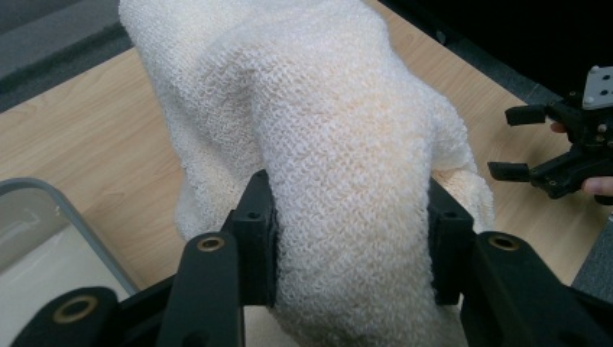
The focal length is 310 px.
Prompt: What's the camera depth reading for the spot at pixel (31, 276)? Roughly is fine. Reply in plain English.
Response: Its depth is about 30cm.

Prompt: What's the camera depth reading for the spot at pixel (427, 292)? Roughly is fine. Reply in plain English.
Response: Its depth is about 8cm.

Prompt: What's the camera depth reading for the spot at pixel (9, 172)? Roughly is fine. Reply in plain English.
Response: Its depth is about 34cm.

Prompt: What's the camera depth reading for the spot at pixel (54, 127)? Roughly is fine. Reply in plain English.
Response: Its depth is about 37cm.

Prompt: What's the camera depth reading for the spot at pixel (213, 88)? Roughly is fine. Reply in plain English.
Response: Its depth is about 9cm.

